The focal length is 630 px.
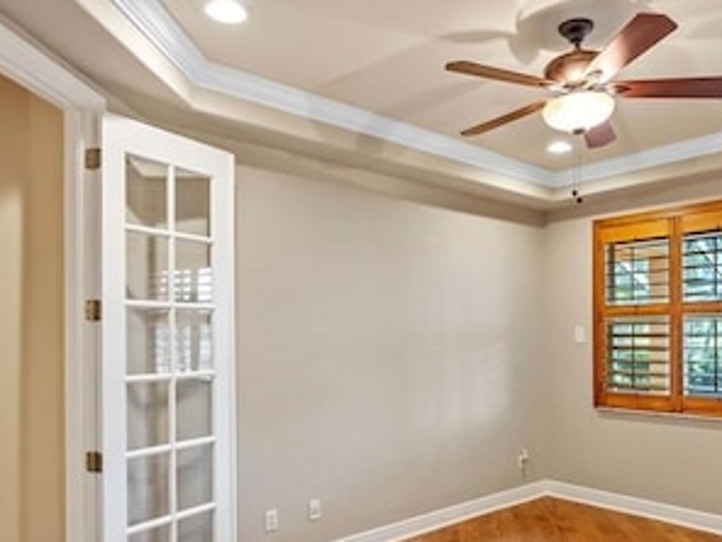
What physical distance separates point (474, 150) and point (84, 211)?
252 cm

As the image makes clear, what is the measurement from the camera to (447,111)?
3689mm

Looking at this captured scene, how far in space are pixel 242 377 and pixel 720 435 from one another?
125 inches

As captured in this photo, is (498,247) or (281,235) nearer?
(281,235)

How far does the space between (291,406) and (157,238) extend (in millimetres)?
1231

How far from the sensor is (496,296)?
4.86m

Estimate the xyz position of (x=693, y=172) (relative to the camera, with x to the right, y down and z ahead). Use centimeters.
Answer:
(225, -64, 409)

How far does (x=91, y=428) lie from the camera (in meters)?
2.73

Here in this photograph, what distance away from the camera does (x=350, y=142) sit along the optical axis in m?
3.79

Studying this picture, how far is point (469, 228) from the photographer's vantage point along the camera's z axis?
4.73 m

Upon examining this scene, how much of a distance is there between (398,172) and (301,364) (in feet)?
4.76

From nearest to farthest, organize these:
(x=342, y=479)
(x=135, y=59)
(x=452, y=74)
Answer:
1. (x=135, y=59)
2. (x=452, y=74)
3. (x=342, y=479)

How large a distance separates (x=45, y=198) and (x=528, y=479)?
12.9 feet

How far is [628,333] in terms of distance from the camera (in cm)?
461

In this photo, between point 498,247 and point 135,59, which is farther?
point 498,247

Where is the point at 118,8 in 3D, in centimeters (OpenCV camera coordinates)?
(-87, -94, 254)

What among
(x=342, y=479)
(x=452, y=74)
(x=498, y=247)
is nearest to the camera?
(x=452, y=74)

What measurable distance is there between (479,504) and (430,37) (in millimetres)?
3293

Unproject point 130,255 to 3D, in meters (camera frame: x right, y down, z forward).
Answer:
(-1.00, -0.05, 2.94)

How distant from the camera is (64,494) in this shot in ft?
9.04

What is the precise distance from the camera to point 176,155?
3.14 meters

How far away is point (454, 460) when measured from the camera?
444cm

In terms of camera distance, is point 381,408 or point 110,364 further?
point 381,408
